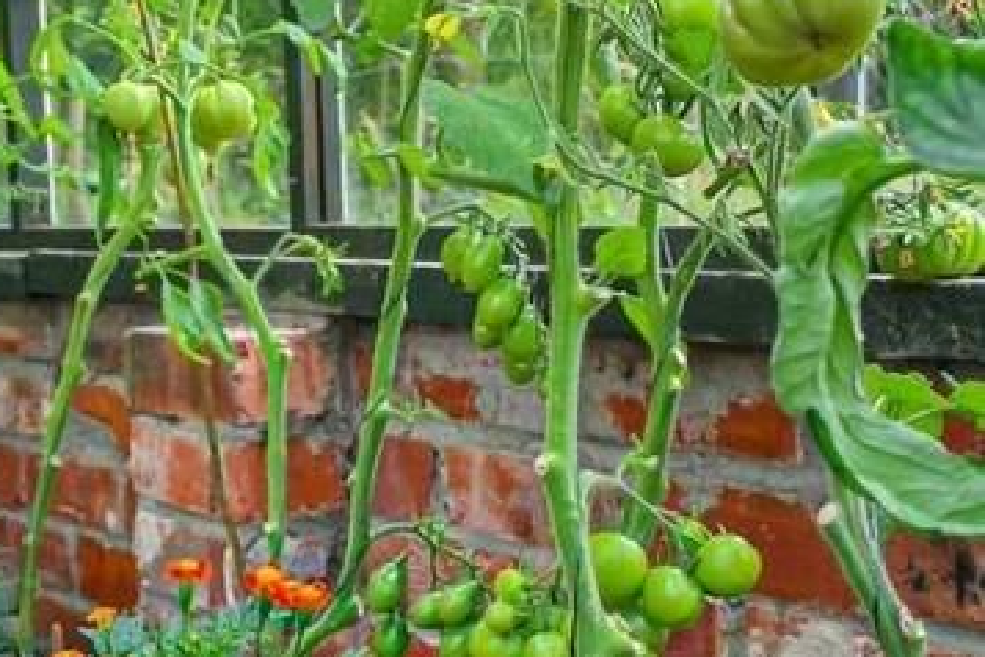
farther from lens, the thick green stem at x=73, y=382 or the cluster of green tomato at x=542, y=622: The thick green stem.
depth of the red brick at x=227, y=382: 253 cm.
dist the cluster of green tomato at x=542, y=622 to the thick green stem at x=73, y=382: 84 cm.
